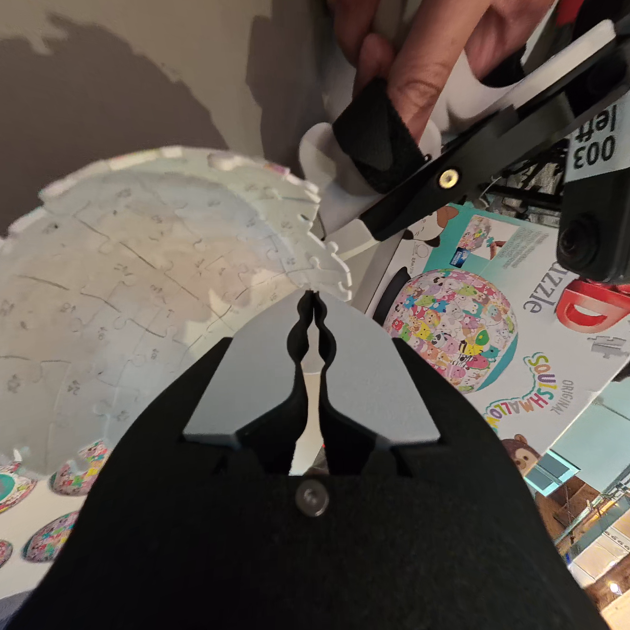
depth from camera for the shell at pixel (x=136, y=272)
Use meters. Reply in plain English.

Roughly 0.120 meters from the viewpoint.

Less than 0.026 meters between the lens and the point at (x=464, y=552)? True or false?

false

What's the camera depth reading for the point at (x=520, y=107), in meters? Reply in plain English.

That's 0.092 meters.

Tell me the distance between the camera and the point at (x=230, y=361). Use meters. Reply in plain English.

It's 0.084 meters away.

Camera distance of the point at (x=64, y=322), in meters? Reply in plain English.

The depth is 0.098 meters.

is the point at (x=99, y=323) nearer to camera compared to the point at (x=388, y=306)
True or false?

true

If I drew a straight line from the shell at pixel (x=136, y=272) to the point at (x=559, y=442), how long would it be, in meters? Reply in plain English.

roughly 6.817 meters

